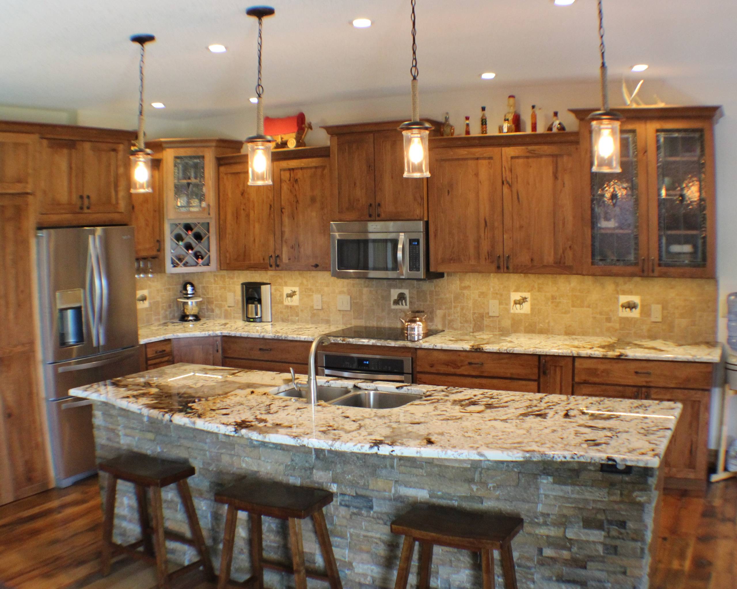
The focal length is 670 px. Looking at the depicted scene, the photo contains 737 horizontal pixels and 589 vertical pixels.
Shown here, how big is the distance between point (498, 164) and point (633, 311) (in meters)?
1.39

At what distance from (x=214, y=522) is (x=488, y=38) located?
2.80 m

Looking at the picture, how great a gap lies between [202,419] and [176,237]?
10.9 feet

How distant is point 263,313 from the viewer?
5.88m

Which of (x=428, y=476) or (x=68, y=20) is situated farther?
(x=68, y=20)

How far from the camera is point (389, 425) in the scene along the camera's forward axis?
259cm

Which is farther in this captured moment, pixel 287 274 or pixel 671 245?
pixel 287 274

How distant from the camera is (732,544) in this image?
11.7ft

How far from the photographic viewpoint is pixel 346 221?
5.14 meters

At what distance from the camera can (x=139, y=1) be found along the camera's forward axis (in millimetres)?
2844

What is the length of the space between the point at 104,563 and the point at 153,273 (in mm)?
2976

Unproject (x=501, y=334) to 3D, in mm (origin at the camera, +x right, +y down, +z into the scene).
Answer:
(985, 299, 4965)

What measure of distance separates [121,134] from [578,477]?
4105 millimetres

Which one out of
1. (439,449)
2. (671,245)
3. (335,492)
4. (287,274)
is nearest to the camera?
(439,449)

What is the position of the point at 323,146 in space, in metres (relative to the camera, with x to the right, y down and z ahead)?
(-0.36, -1.19, 5.38)

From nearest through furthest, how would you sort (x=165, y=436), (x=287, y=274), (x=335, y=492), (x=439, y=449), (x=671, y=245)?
(x=439, y=449), (x=335, y=492), (x=165, y=436), (x=671, y=245), (x=287, y=274)

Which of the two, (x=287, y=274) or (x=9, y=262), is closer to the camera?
(x=9, y=262)

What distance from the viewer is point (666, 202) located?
14.1ft

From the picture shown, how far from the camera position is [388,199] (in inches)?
196

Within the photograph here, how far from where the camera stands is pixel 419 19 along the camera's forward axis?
314 cm

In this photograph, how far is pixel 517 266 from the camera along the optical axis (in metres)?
4.70

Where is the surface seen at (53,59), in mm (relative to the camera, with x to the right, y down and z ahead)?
(-1774, -1327, 3777)

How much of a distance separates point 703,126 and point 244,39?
2839mm
